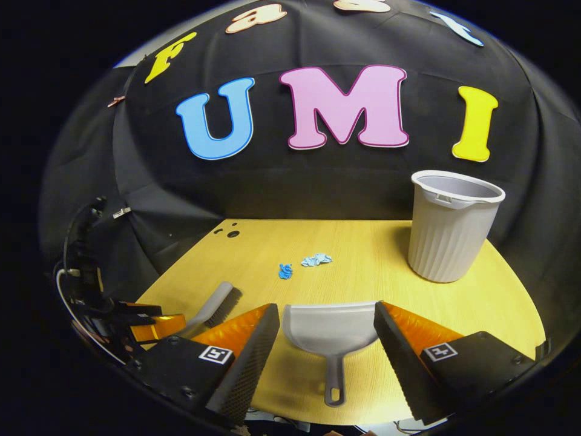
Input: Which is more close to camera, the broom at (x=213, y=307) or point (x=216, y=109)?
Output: The broom at (x=213, y=307)
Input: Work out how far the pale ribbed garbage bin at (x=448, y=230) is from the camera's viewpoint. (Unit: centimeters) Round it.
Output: Roughly 27 centimeters
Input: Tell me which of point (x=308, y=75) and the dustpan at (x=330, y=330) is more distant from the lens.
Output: Point (x=308, y=75)
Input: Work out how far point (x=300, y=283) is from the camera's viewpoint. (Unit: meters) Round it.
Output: Roughly 0.43 meters
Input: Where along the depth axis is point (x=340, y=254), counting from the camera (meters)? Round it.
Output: Roughly 0.51 meters
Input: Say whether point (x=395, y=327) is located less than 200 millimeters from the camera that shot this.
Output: Yes
